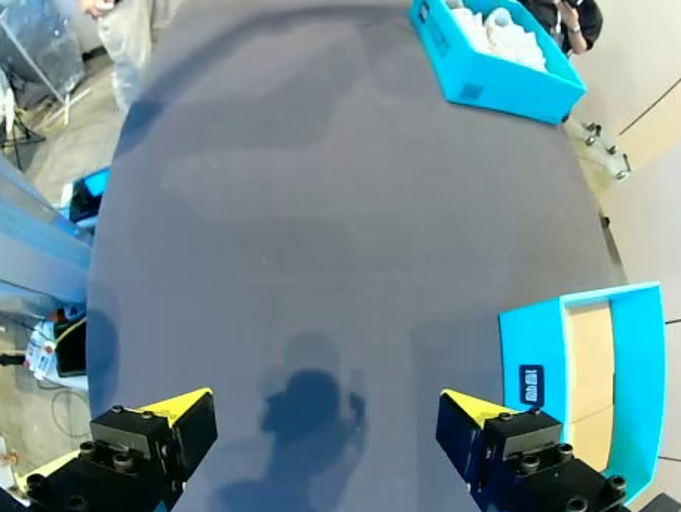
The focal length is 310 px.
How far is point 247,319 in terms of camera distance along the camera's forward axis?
396 millimetres

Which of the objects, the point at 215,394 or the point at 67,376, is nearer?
the point at 215,394

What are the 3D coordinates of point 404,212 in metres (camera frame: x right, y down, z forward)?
(0.095, -0.065, 0.458)

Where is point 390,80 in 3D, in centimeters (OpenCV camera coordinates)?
(10.1, -34.8, 54.4)

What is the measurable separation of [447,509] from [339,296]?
0.371m

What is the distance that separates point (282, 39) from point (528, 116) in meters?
0.565

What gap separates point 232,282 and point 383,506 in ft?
1.269

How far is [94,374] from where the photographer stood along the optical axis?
1.134ft

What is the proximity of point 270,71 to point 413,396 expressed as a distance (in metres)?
0.620

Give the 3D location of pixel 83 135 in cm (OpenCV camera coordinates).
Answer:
(-160.0, -81.2, 137.1)

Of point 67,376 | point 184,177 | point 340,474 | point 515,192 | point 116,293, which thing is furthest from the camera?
point 67,376

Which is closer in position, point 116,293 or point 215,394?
point 215,394

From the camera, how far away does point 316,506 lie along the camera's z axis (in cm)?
32.6

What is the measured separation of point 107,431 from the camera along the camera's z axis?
5.8 cm

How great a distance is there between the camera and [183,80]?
518mm

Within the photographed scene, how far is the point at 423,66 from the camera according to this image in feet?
1.872

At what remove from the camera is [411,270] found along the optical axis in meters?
0.433

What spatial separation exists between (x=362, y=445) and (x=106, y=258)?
482mm

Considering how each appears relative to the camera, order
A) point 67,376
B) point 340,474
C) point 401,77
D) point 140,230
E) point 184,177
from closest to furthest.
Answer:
point 340,474
point 140,230
point 184,177
point 401,77
point 67,376

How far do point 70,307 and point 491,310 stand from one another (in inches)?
45.51

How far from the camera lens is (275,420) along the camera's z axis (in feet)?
1.180

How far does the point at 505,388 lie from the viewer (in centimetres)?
38.9
